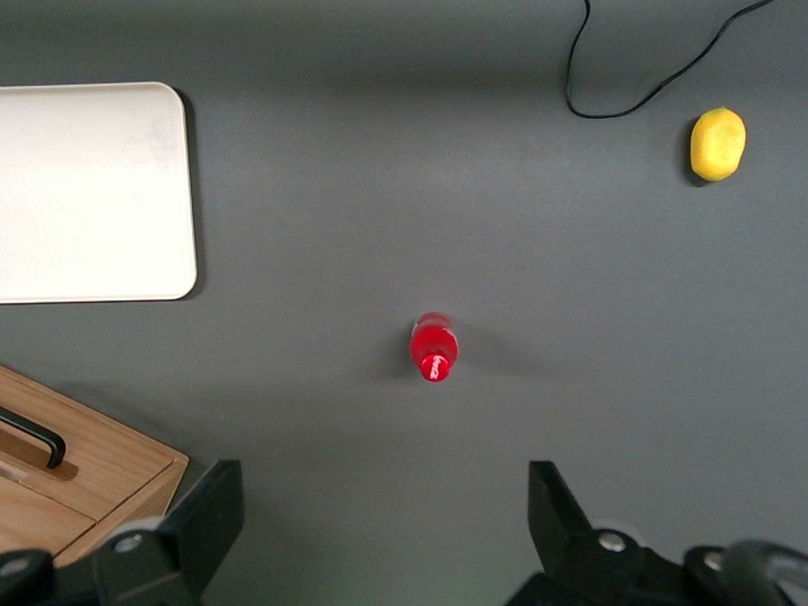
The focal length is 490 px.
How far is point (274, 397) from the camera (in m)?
0.646
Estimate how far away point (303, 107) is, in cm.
60.0
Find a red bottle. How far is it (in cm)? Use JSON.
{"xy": [434, 350], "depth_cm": 46.2}
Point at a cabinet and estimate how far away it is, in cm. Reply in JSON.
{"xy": [89, 470], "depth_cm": 54.5}
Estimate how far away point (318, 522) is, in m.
0.667
